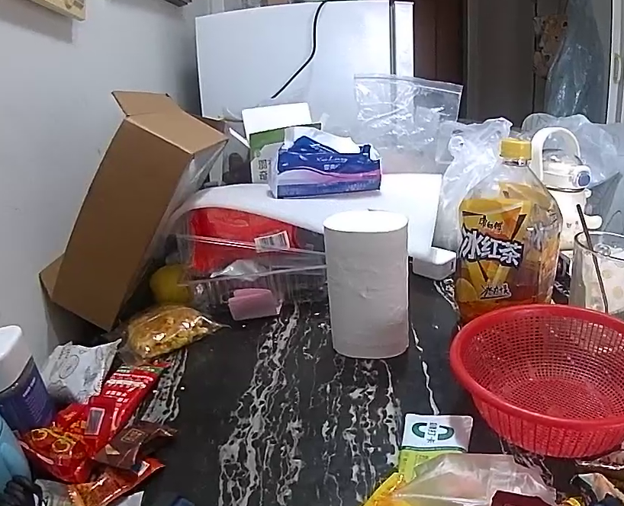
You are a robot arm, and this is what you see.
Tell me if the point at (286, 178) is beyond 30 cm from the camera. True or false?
true
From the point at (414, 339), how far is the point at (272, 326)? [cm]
16 cm
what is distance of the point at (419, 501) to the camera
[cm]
21 cm
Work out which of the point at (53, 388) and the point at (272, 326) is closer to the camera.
the point at (53, 388)
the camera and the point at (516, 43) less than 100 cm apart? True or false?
false
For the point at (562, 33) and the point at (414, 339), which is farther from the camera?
the point at (562, 33)
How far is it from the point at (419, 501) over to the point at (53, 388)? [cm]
37 cm
